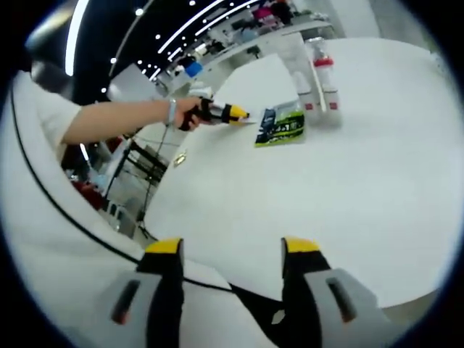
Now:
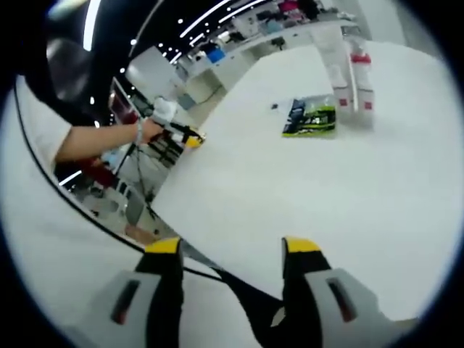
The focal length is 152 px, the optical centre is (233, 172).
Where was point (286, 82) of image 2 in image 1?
[259, 92]
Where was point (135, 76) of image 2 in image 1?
[117, 95]
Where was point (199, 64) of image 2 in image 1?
[178, 79]
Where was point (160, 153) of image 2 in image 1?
[146, 172]
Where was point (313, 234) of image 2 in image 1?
[290, 231]
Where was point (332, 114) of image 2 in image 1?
[301, 119]
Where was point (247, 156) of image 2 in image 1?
[226, 168]
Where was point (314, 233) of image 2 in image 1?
[291, 230]
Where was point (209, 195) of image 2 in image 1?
[194, 207]
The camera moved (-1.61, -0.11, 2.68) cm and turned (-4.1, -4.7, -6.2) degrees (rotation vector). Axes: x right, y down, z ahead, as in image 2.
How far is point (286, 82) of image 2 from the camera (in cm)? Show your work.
In image 1: (259, 92)
Lens distortion: too large to triangulate
Depth ≈ 44.3 cm
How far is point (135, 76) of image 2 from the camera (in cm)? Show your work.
In image 1: (117, 95)
Lens distortion: too large to triangulate
Depth ≈ 311.6 cm
